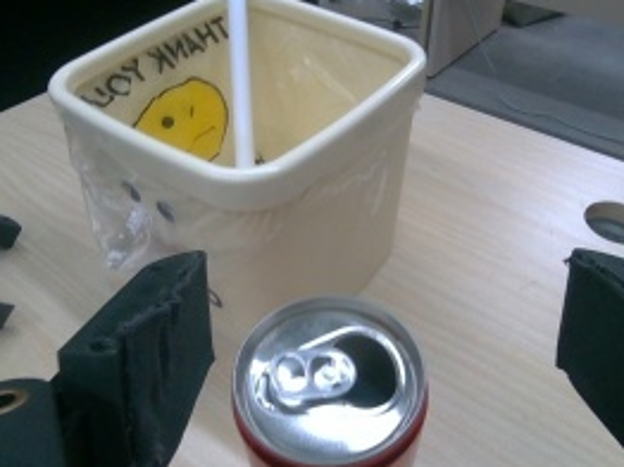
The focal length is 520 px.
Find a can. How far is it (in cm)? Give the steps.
Position in the image: (329, 375)
Edges: (234, 412), (425, 412)
Size in the image = 425 - 234 = 191 px
True size ≈ 5.1 cm
Depth = focal length × true size / size in the image = 520 × 5.1 / 191 = 13.9 cm
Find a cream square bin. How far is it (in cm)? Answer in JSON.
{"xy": [286, 220], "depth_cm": 23.1}
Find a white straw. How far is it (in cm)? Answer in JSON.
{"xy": [248, 129], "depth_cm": 33.2}
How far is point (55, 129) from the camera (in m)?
0.50
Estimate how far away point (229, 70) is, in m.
0.37
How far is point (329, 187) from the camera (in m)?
0.24
